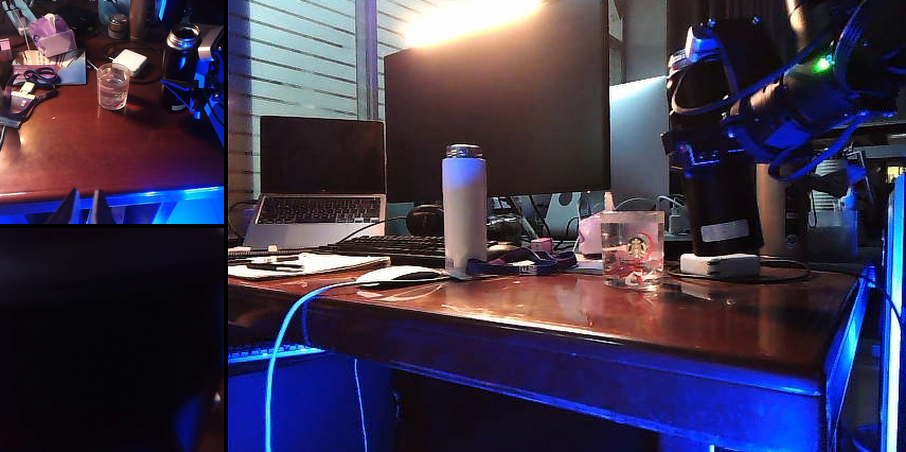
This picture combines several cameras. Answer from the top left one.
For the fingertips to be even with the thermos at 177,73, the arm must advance 36.3 centimeters.
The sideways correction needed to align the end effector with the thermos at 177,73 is 13.3 centimeters right.
